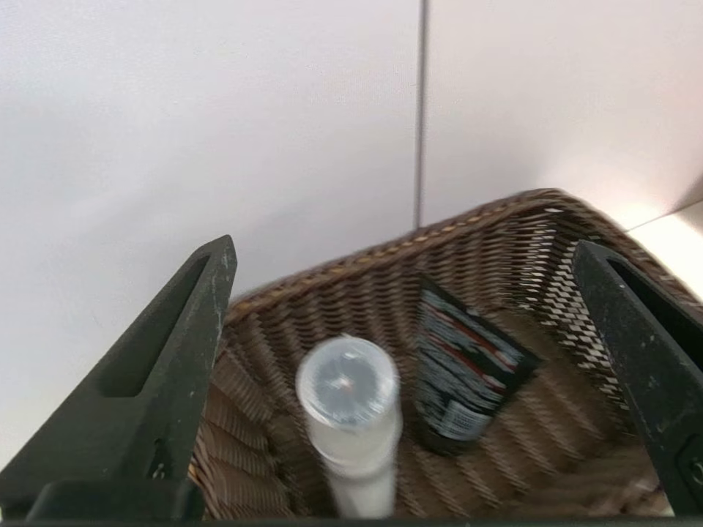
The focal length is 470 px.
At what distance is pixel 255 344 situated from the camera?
303mm

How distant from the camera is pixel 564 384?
33.9 centimetres

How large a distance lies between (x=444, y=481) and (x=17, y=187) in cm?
28.3

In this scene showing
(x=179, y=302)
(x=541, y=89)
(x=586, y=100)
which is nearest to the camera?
(x=179, y=302)

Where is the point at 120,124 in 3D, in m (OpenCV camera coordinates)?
(-0.096, -0.058, 0.199)

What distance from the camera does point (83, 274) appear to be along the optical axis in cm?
24.2

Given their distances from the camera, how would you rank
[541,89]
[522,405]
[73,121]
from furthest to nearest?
[522,405] > [541,89] > [73,121]

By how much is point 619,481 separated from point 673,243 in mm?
302

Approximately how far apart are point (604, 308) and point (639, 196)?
36.9cm

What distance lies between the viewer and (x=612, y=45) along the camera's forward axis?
274mm

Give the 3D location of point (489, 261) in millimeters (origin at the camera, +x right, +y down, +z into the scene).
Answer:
(105, -1, 353)

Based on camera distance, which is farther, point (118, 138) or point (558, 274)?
point (558, 274)

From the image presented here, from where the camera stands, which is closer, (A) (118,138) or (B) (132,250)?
(A) (118,138)

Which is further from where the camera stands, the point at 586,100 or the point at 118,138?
the point at 586,100

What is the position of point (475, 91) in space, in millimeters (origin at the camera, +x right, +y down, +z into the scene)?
(69, -95, 258)

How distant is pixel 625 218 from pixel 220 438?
394 mm

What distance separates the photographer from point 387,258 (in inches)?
11.98

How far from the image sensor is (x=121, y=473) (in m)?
0.064

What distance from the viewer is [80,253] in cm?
23.3

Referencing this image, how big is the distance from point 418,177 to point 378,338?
0.129 metres

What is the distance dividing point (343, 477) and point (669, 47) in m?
0.325

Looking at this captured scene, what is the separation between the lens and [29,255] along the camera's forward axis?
224 millimetres

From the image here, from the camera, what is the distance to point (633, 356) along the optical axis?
3.72 inches
